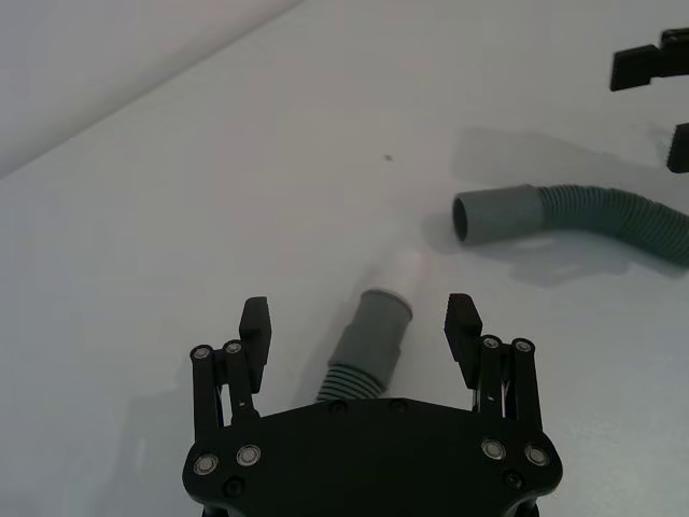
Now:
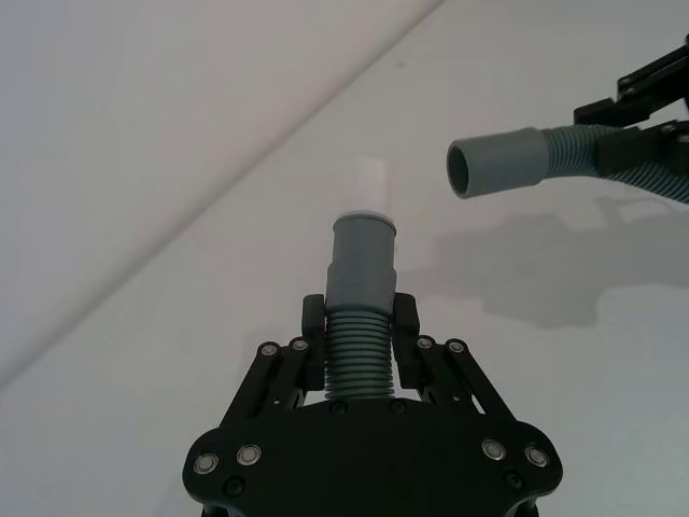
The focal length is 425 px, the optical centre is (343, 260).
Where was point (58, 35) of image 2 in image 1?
out of view
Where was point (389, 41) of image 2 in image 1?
out of view
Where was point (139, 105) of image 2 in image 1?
out of view
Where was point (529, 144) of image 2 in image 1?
moved
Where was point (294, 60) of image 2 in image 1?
out of view
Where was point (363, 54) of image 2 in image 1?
out of view
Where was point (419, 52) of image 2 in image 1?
out of view
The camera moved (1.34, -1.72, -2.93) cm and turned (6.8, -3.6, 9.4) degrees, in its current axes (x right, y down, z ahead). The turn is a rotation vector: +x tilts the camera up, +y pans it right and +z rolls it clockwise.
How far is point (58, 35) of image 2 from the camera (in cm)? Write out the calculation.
Same point in image 1: out of view, so can't triangulate
Depth by eye ≈ 23.2 cm
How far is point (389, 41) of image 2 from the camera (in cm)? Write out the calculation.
Same point in image 1: out of view, so can't triangulate
Depth by eye ≈ 47.8 cm
